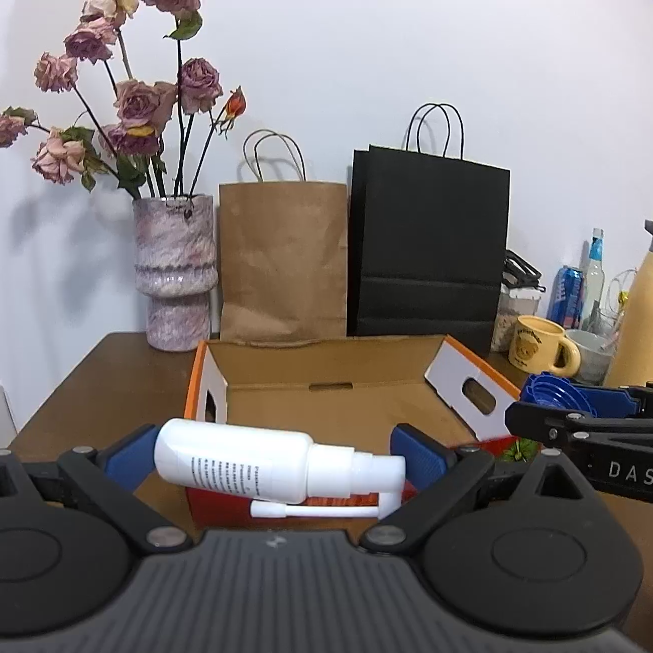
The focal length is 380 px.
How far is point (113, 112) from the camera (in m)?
0.54
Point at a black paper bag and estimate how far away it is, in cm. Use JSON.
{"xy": [429, 250], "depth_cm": 53.9}
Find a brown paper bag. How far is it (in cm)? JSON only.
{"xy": [282, 261], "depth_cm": 58.7}
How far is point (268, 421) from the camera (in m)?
0.42
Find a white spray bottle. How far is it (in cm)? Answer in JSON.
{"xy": [240, 463], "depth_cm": 12.8}
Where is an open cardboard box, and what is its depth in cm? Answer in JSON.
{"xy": [330, 406], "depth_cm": 44.8}
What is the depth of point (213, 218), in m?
0.61
